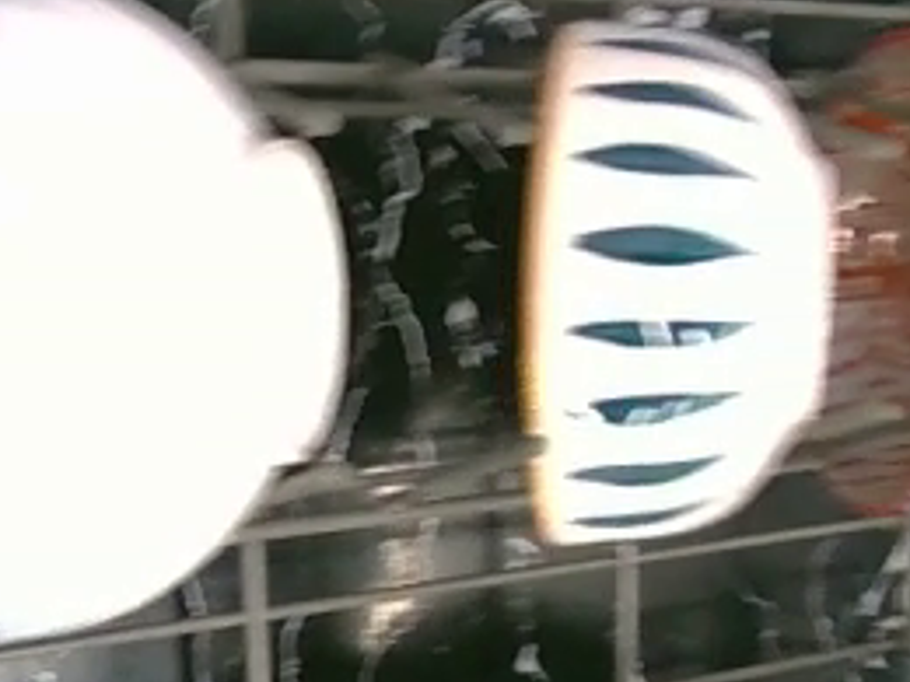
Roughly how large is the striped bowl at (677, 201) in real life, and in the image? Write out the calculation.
Physical span ≈ 9.9 cm
Edges: (677, 29), (677, 533)
Span in pixels = 533 − 29 = 504 px
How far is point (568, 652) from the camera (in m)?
0.41
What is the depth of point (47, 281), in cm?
19.9
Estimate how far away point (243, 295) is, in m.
0.22
